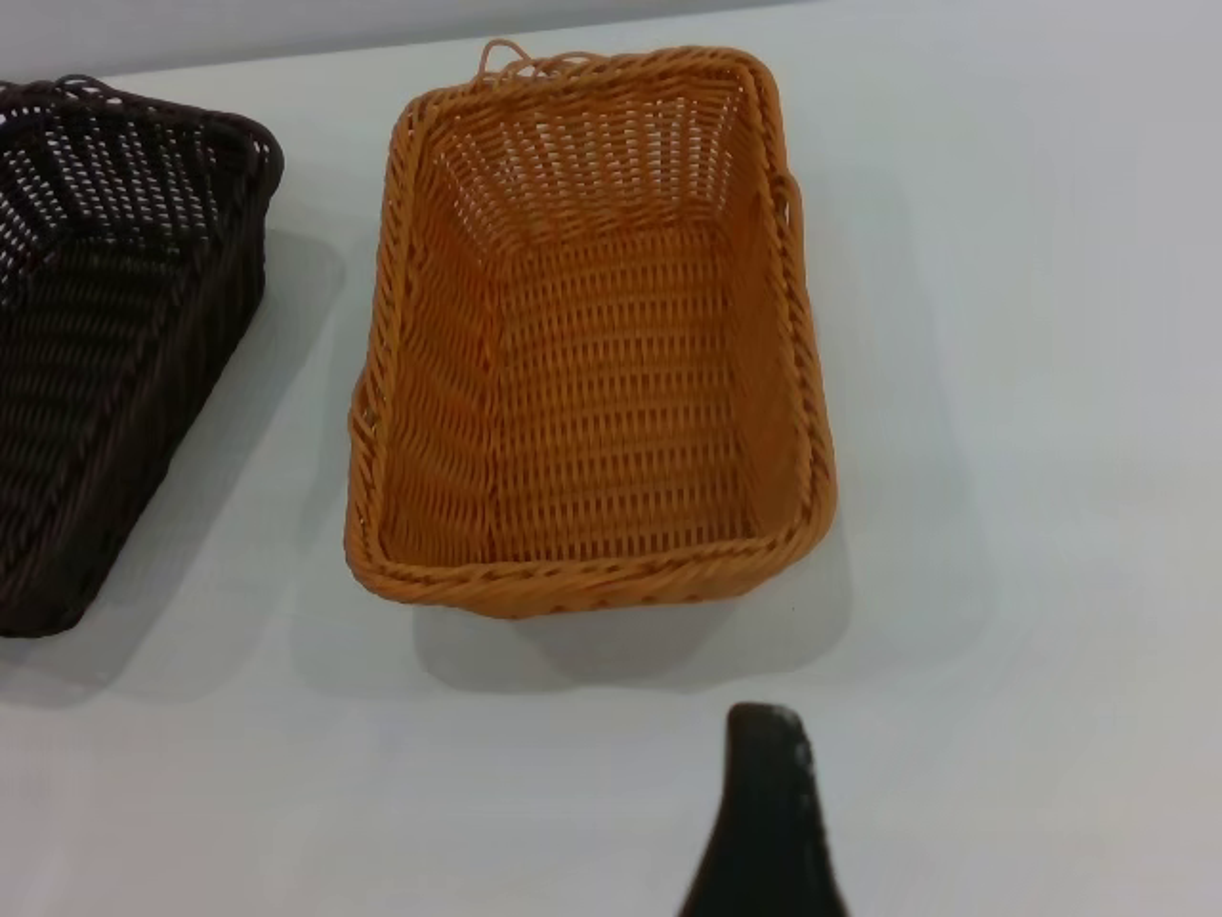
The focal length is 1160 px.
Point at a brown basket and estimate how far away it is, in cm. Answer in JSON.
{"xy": [594, 344], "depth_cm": 58.9}
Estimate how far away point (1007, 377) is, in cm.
54.6
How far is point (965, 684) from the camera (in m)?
0.483
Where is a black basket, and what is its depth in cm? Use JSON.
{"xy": [105, 344], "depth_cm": 63.9}
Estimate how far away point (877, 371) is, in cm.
56.0
